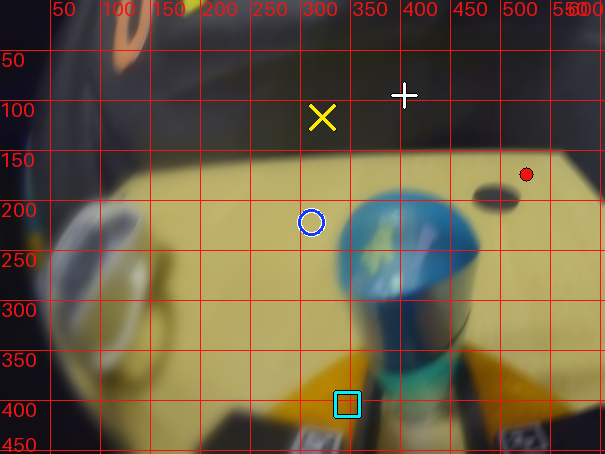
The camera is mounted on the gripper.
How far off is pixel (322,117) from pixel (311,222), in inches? The distance is about 8.9 in.
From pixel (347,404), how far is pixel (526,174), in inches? Just about 15.8 in.
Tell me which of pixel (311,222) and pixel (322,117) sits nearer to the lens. It's pixel (311,222).
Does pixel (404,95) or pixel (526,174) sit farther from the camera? The farther one is pixel (404,95).
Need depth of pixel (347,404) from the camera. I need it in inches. Approximately 3.9 in.
